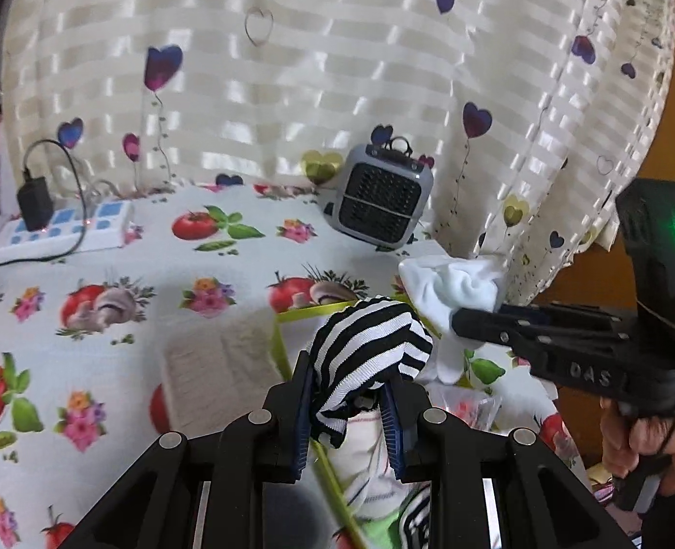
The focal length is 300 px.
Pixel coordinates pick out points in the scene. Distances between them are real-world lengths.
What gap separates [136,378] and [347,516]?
199mm

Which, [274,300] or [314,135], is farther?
[314,135]

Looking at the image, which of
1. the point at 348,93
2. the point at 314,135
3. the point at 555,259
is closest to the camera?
the point at 348,93

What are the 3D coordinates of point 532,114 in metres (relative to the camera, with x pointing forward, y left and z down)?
(0.353, -0.310, -0.260)

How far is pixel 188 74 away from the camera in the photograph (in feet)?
0.926

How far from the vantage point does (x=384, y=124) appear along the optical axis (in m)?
0.443

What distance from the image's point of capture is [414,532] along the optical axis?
0.438ft

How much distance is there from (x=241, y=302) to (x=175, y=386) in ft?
0.455

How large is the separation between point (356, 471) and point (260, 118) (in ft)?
1.404

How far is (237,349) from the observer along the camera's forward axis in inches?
7.29

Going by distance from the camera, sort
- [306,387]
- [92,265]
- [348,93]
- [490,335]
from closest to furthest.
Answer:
[306,387], [490,335], [92,265], [348,93]

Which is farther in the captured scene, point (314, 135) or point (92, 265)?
point (314, 135)

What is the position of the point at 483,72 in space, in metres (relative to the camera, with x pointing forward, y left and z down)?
(0.374, -0.243, -0.345)

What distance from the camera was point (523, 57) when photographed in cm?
31.2

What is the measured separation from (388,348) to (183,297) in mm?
249

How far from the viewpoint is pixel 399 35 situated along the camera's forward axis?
0.329 m

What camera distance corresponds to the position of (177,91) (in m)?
0.294

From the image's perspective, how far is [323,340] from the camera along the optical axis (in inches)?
4.22

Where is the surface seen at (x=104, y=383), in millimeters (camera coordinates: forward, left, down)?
(186, 202, 92)

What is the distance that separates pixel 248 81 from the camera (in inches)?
12.83

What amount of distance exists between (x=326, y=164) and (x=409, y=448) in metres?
0.469

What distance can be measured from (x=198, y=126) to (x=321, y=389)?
1.319 ft

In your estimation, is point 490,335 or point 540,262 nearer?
point 490,335
